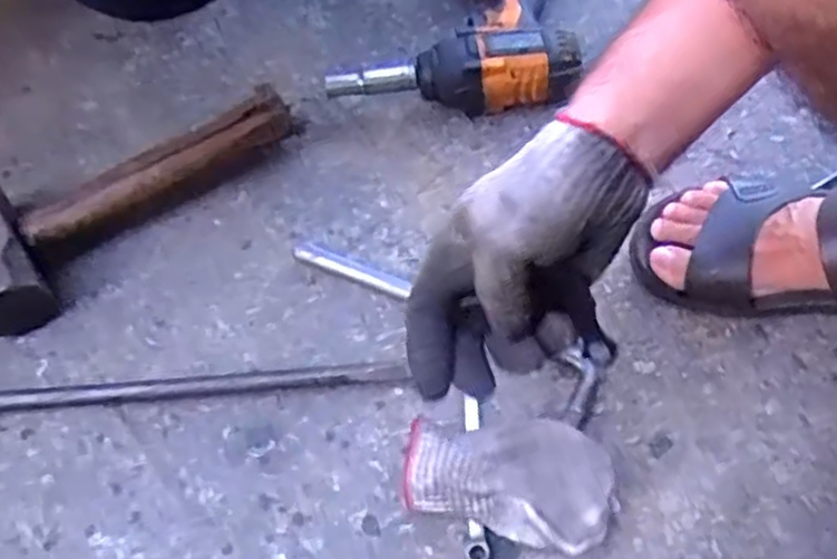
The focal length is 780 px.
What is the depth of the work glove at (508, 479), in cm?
45.8
